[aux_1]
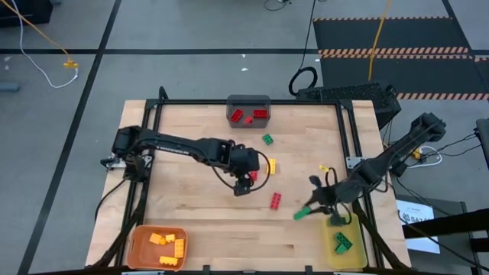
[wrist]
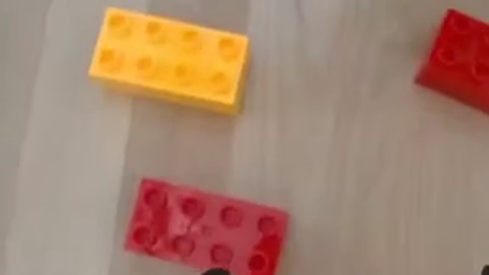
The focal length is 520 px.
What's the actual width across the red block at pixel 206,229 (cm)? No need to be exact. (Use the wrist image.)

3 cm

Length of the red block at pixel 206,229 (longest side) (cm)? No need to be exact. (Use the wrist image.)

6 cm

